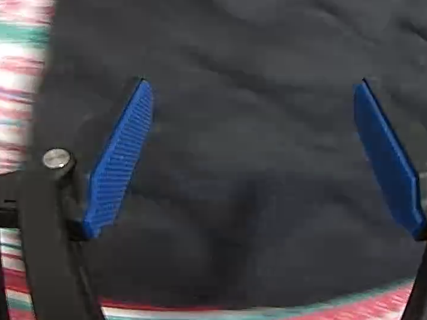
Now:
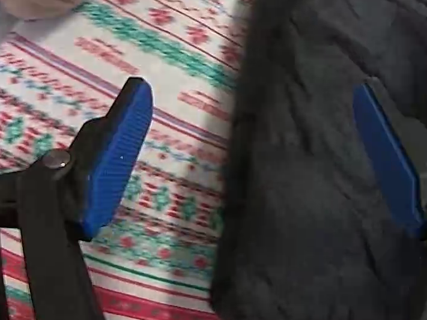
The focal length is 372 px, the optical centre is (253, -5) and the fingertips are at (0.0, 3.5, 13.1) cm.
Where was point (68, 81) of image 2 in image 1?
out of view
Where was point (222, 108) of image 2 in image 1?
[39, 66]
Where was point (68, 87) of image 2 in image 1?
out of view
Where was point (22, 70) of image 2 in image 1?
out of view
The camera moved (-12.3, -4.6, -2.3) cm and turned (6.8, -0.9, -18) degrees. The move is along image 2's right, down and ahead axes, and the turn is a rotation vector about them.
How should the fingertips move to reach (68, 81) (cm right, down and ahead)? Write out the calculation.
Match in image 1: out of view, so can't triangulate
Depth by eye ≈ 18.1 cm
Right of the camera ≈ -10.1 cm
Down from the camera ≈ 4.7 cm
Offset = (right, down, depth) − fingertips = (-10.1, 4.7, 18.1) − (0.0, 3.5, 13.1) = (-10.1, 1.2, 5.0) cm
Between the fingers? no
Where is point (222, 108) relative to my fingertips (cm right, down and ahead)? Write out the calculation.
Match in image 1: (39, 66)
Lens distortion: too large to triangulate
Depth by eye ≈ 22.3 cm
Right of the camera ≈ -2.0 cm
Down from the camera ≈ 7.0 cm
Offset = (right, down, depth) − fingertips = (-2.0, 7.0, 22.3) − (0.0, 3.5, 13.1) = (-2.0, 3.5, 9.2) cm
Between the fingers? no
